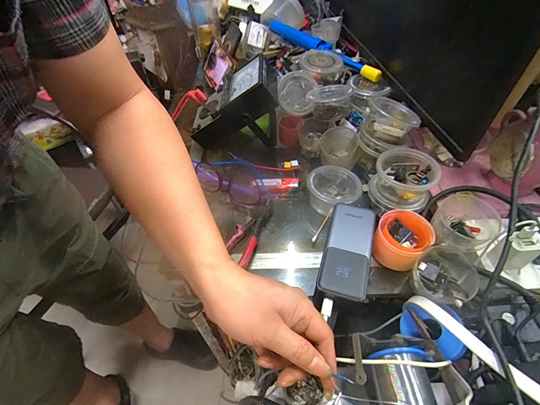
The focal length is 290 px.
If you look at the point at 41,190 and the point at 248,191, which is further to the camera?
the point at 41,190

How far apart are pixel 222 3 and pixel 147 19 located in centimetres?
36.9

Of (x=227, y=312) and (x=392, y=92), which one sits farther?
(x=392, y=92)

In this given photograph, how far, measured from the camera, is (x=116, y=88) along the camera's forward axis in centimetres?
32.0

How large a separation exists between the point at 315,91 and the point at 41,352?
79.2 cm

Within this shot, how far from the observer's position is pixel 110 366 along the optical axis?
39.70 inches

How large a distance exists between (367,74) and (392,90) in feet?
0.198

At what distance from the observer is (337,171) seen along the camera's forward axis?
44.9 cm

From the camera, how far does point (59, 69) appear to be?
1.016ft

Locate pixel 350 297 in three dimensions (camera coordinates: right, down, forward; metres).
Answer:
(0.085, 0.101, 0.310)

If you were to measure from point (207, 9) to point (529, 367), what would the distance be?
88.7 centimetres

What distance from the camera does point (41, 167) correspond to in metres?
0.532

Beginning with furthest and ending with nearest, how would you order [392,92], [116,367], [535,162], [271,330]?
[116,367], [392,92], [535,162], [271,330]

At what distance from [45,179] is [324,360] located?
0.563m

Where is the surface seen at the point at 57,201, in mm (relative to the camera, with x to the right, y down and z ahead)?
(-404, -1, 559)

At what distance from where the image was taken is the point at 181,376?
1028 mm

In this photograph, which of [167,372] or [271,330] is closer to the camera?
[271,330]

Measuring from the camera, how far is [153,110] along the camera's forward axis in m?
0.335

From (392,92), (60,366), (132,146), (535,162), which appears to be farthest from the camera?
(60,366)

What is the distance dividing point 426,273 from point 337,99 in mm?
292

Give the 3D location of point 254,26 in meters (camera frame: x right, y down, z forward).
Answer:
(-0.036, -0.410, 0.685)

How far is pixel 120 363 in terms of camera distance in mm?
1025

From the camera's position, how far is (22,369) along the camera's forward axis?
23.15 inches
